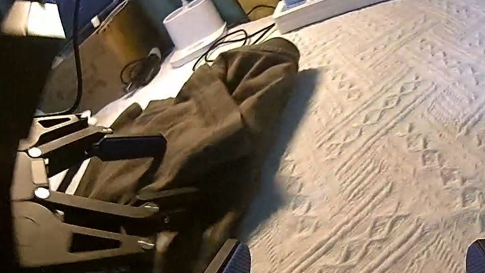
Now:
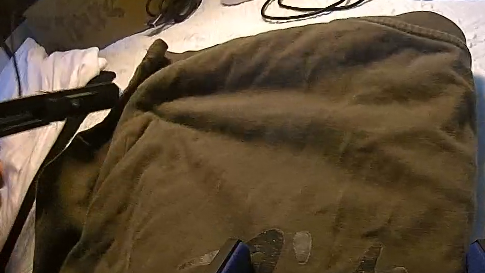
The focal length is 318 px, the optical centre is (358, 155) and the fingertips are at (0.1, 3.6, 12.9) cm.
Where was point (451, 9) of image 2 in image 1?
[309, 32]
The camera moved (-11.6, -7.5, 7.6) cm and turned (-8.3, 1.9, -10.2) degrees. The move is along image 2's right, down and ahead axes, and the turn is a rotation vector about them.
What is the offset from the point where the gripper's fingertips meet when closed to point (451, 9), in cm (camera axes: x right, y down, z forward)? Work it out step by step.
Match in image 1: (309, 32)
Lens distortion: too large to triangulate
Estimated depth: about 24.5 cm
Right of the camera: about 8.0 cm
Down from the camera: about -12.6 cm
From the fingertips = (right, down, depth) - fingertips = (8.0, -12.6, 24.5) - (0.1, 3.6, 12.9) = (7.9, -16.2, 11.6) cm
Between the fingers? no
